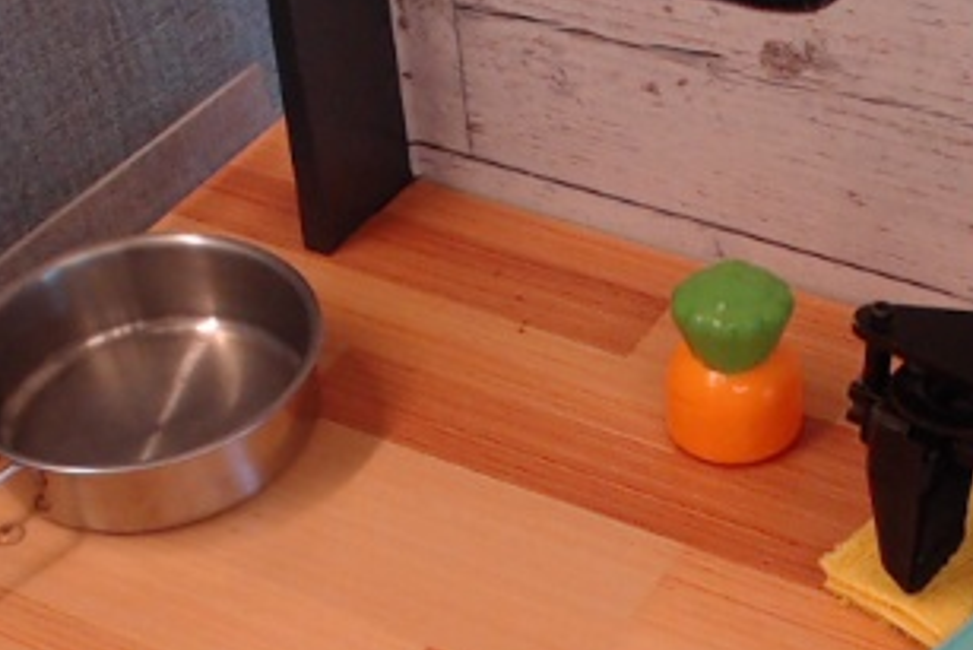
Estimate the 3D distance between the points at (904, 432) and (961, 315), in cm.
3.0
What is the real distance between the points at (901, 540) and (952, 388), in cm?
3.8
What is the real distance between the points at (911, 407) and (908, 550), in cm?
3.8
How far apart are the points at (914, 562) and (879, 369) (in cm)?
4.7
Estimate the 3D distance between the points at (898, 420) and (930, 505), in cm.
2.6
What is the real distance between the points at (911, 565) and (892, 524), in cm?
1.2
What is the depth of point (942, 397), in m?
0.44
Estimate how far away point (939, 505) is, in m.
0.45
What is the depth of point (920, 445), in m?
0.43
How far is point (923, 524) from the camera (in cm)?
45.0
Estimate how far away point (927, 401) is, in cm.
43.3
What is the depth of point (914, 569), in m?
0.46
